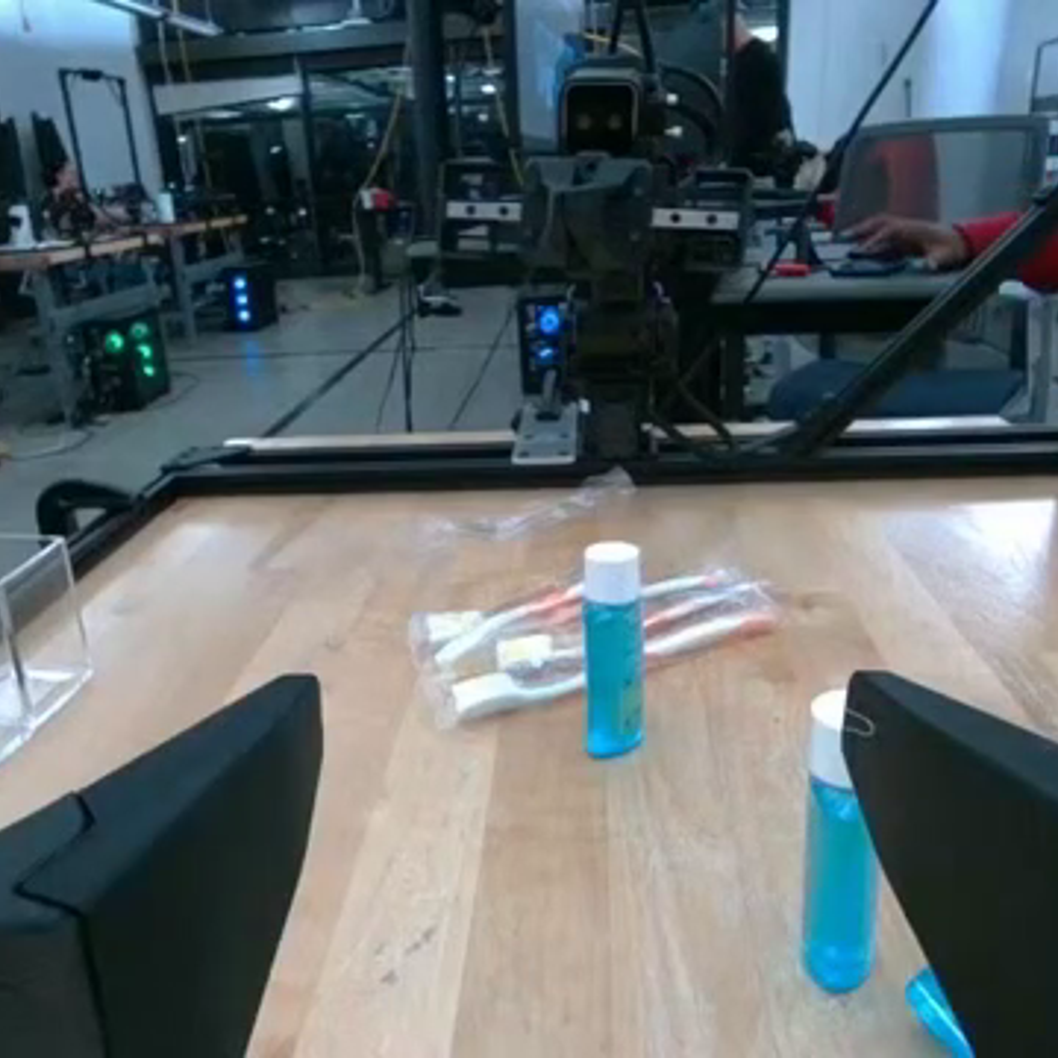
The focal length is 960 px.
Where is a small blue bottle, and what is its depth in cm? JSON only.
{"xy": [615, 636], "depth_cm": 38.7}
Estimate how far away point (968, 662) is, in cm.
46.1
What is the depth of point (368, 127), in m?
4.589
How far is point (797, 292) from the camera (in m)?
1.272
